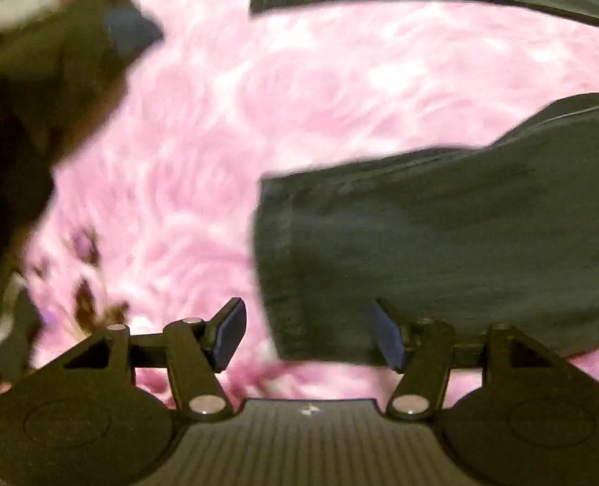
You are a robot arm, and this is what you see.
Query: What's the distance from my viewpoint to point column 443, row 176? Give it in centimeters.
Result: approx. 21.4 cm
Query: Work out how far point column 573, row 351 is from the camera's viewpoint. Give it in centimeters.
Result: approx. 15.4 cm
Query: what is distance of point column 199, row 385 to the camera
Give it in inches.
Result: approx. 2.8 in
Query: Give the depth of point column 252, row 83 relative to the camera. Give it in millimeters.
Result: approx. 296 mm
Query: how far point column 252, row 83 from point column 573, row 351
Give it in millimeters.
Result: approx. 330 mm
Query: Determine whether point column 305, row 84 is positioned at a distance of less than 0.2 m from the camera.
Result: no
